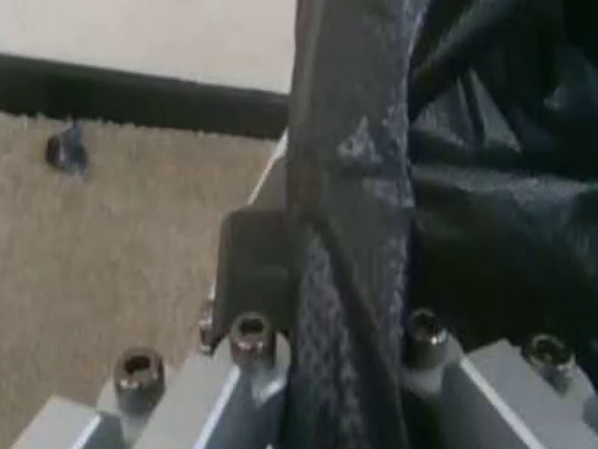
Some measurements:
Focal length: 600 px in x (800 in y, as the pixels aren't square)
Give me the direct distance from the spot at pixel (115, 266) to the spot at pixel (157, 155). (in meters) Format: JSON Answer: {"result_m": 0.104}
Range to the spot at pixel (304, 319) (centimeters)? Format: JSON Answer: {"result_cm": 10.1}
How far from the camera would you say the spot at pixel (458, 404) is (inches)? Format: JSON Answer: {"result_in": 3.7}
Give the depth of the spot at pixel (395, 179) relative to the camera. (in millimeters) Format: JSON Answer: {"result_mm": 105}
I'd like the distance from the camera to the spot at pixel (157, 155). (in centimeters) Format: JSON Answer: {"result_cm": 60.9}
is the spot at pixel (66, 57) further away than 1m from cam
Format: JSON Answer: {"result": false}
